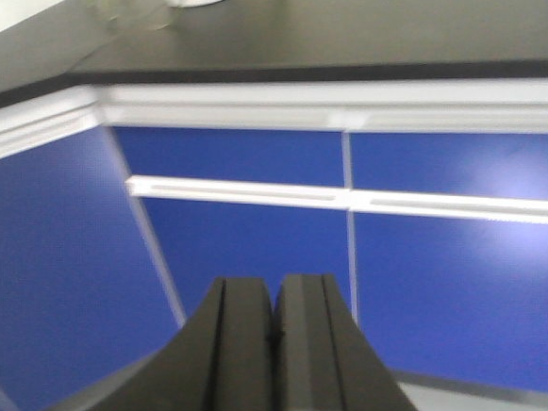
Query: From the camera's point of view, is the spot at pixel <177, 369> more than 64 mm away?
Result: yep
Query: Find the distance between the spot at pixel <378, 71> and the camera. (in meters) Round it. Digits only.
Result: 0.55
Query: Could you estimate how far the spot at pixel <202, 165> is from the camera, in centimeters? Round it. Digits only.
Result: 75
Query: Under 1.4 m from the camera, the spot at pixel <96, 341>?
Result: yep
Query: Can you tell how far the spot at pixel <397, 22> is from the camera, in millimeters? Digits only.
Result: 649
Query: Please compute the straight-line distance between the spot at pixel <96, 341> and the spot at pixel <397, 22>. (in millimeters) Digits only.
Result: 793
